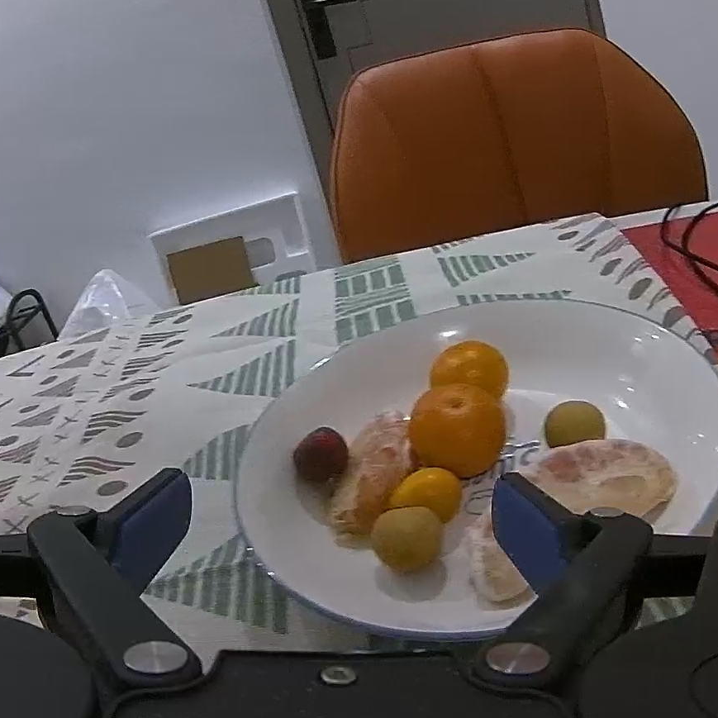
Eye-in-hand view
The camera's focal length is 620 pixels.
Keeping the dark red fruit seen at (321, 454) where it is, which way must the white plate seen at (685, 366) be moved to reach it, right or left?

left

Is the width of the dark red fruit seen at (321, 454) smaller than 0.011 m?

no

